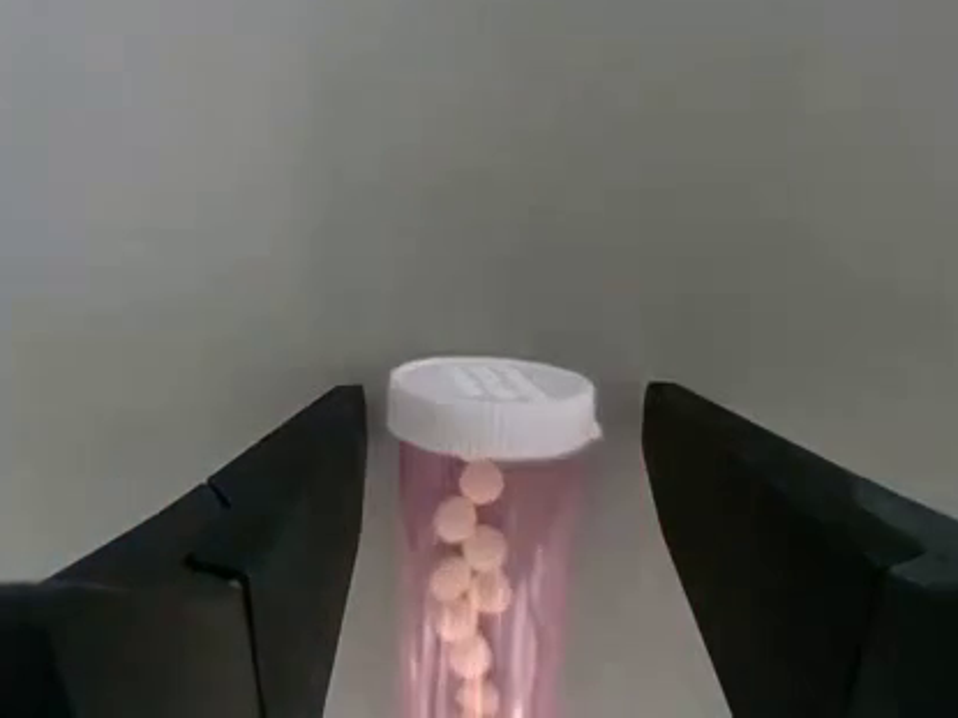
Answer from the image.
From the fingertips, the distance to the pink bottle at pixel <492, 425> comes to 0.022 meters.
